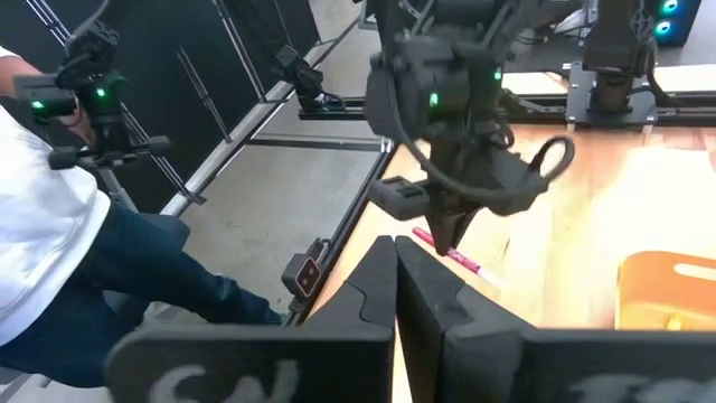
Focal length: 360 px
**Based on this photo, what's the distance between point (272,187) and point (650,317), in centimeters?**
They're about 185.7 centimeters apart.

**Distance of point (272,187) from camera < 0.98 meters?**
No

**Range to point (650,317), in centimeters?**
The camera is 38.3 centimeters from point (650,317).

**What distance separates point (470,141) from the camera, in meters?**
Roughly 0.323 meters.

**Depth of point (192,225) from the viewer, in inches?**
78.6 inches from the camera.

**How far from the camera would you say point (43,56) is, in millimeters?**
Approximately 1531 millimeters.

